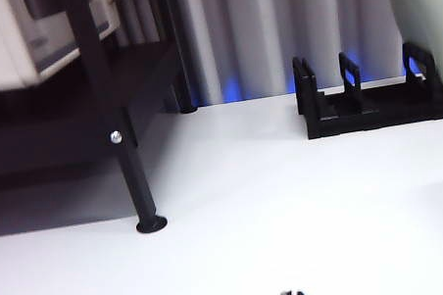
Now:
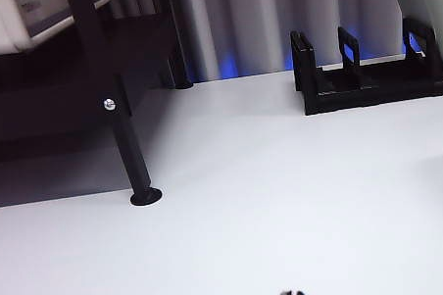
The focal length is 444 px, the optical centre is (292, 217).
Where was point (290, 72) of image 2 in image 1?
[292, 95]
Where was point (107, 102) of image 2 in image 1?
[113, 134]
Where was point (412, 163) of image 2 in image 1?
[414, 188]
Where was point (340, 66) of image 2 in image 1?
[342, 89]
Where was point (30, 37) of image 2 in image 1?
[38, 73]
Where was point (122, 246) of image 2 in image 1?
[127, 276]
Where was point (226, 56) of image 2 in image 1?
[229, 80]
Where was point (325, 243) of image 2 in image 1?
[329, 273]
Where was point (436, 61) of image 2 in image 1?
[436, 85]
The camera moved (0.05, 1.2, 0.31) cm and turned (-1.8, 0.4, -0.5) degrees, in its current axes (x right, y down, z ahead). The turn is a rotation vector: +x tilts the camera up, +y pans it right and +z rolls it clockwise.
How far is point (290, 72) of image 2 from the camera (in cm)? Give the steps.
Same point in image 1: (292, 95)
Lens distortion: small
With the camera's turn undone = (292, 95) rotated by (1.8, -0.4, 0.5) degrees = (290, 80)
Parallax in y = 80 - 72 = 8 px, too small to triangulate
Depth by eye ≈ 75.2 cm
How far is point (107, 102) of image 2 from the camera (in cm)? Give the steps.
Same point in image 1: (113, 134)
Lens distortion: small
With the camera's turn undone = (113, 134) rotated by (1.8, -0.4, 0.5) degrees = (109, 118)
Parallax in y = 118 - 102 = 16 px
Pixels from centre = 118 - 217 = -99 px
Depth = (focal length · move down - pixels from centre · move ahead) / parallax = (444 · 1.2 - (-99) · 0.31) / 16 = (532.8 - (-30.69)) / 16 = 563.49 / 16 = 35.2 cm
